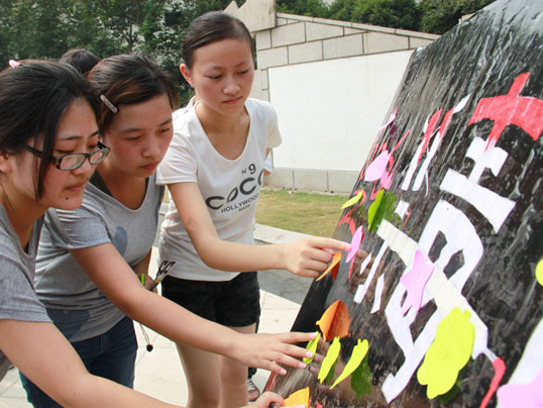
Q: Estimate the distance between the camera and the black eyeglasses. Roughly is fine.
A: The depth of the black eyeglasses is 1.3 m.
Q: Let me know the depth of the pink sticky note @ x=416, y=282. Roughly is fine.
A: Looking through the camera, the pink sticky note @ x=416, y=282 is about 1.0 m away.
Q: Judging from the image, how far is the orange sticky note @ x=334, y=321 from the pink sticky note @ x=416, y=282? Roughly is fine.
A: The 3D distance between the orange sticky note @ x=334, y=321 and the pink sticky note @ x=416, y=282 comes to 0.3 m.
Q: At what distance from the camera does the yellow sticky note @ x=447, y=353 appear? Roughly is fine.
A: Along the camera's viewing axis, the yellow sticky note @ x=447, y=353 is 0.9 m out.
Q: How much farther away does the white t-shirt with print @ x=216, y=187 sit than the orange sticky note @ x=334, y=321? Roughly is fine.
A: From the camera, the white t-shirt with print @ x=216, y=187 is more distant than the orange sticky note @ x=334, y=321 by 0.5 m.
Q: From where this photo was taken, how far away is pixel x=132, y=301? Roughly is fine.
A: In camera coordinates, pixel x=132, y=301 has a depth of 1.5 m.
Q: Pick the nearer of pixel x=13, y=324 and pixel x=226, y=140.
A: Between pixel x=13, y=324 and pixel x=226, y=140, the lens is nearest to pixel x=13, y=324.
